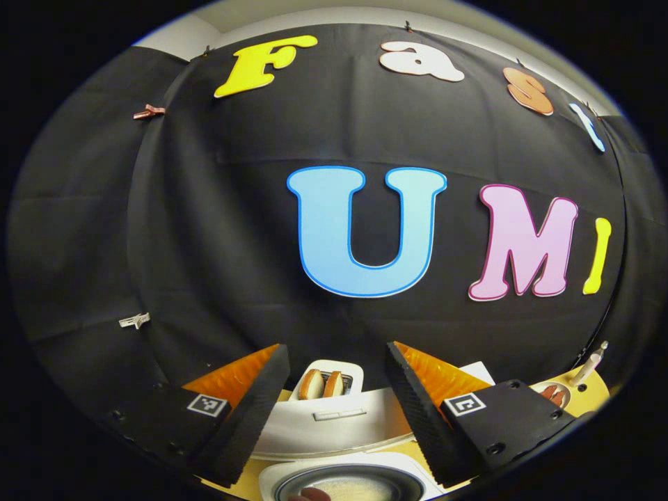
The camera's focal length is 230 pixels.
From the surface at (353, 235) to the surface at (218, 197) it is 326 mm.
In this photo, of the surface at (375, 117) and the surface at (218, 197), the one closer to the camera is the surface at (375, 117).
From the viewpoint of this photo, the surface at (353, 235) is 439 mm away.
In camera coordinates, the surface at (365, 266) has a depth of 442 mm.
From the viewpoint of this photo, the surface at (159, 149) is 441 mm away.
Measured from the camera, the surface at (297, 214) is 445 mm away.
